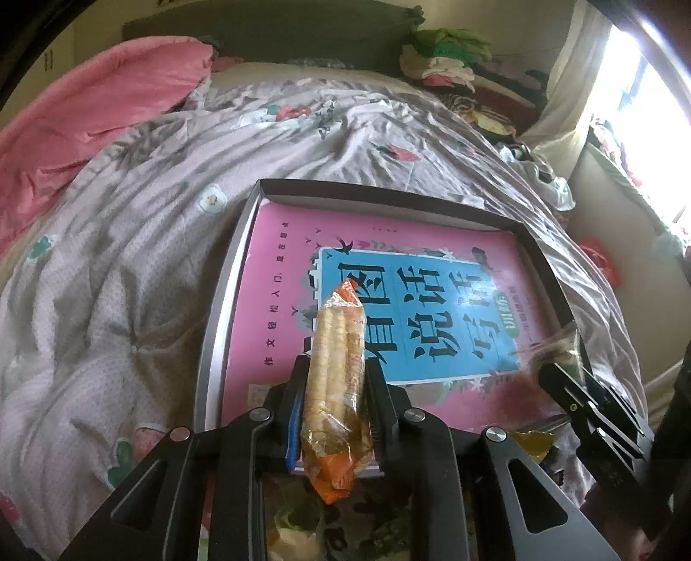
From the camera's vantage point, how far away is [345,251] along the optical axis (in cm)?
22.0

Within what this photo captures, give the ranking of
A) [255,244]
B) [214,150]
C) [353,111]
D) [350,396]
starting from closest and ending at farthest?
1. [350,396]
2. [255,244]
3. [214,150]
4. [353,111]

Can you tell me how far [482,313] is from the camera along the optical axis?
0.676 feet

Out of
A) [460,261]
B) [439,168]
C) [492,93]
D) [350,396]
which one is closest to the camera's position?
[350,396]

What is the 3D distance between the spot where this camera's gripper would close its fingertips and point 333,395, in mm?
37

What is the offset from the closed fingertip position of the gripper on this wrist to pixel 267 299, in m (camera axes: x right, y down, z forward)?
(-0.051, -0.032, 0.052)

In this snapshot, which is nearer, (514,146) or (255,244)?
(255,244)

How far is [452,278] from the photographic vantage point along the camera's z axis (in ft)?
0.731

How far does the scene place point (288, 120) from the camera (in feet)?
1.276

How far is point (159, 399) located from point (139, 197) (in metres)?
0.202

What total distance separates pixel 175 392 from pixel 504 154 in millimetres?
1566

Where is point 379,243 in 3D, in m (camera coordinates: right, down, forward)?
(0.035, -0.046, 0.232)

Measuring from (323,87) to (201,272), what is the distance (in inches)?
26.51

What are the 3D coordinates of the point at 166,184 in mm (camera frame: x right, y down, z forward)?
(-184, -118, 220)

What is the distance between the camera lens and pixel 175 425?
118mm

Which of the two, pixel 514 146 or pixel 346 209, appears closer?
pixel 346 209

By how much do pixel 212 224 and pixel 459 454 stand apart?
224 mm

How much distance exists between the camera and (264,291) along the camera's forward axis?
0.608 feet

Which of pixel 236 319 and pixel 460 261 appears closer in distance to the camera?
pixel 236 319

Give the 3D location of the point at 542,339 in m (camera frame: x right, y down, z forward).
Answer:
(0.193, 0.042, 0.199)

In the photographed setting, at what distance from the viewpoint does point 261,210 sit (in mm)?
222

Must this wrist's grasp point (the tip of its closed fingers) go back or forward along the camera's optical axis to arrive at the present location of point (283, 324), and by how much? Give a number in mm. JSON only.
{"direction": "forward", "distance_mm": 44}

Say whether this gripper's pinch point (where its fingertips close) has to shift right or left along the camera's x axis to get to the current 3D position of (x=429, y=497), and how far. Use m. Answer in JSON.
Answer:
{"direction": "right", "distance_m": 0.020}

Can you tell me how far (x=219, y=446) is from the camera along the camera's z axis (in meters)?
0.066

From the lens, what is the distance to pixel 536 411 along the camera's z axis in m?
0.158

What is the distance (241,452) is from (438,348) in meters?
0.156

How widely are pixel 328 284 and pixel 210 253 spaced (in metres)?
0.093
